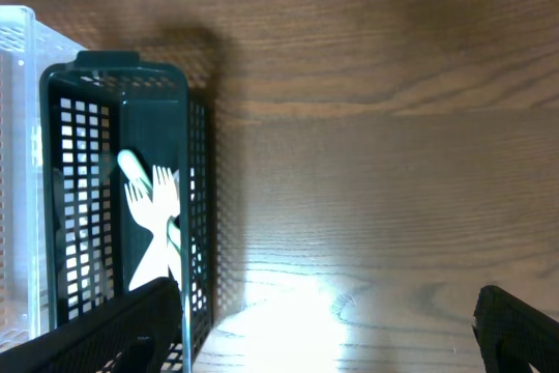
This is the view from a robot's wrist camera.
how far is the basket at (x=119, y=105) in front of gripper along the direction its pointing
Estimated 0.292 m.
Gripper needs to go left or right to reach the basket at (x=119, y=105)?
Should be left.
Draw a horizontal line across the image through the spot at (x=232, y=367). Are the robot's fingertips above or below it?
In the image, the robot's fingertips are above the spot at (x=232, y=367).
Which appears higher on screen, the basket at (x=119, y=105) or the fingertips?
The basket at (x=119, y=105) is higher in the photo.
